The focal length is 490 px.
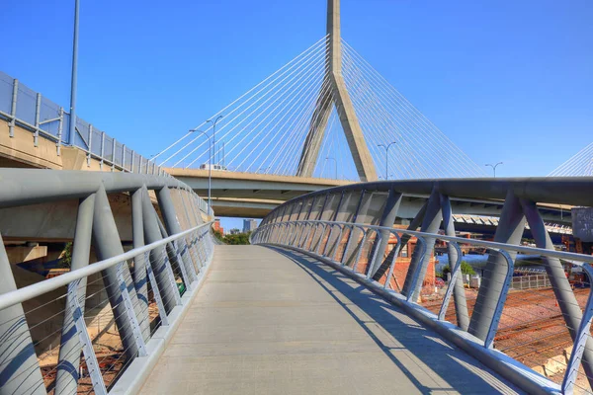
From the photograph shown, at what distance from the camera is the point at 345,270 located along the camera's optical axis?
31.7 feet

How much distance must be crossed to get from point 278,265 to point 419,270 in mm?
5903

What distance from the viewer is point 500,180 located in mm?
5844

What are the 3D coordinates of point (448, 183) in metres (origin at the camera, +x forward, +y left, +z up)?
(7.17, -2.23, 0.21)

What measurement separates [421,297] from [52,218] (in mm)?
12585

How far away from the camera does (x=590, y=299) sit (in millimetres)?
3129

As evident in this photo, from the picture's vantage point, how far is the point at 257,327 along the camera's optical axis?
5344mm

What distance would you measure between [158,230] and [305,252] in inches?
345

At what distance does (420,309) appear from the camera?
582 cm

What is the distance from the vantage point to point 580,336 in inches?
123

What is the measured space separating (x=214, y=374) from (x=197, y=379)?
0.53 feet

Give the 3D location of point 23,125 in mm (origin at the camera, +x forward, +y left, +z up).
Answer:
(12891, 7216, 1892)

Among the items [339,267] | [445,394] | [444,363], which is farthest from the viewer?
[339,267]

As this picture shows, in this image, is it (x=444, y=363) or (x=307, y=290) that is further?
(x=307, y=290)

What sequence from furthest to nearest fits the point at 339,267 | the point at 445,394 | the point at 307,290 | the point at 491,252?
1. the point at 339,267
2. the point at 307,290
3. the point at 491,252
4. the point at 445,394

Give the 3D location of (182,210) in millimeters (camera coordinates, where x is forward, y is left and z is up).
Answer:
(10688, 2499, -292)

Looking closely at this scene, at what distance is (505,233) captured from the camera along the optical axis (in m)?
5.48

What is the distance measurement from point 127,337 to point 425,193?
5.47 meters

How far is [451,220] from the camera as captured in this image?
23.1 ft

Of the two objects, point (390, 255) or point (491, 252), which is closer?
point (491, 252)

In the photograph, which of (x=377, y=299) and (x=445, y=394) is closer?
(x=445, y=394)

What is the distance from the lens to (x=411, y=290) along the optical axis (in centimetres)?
625

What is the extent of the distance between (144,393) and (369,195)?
9.00m
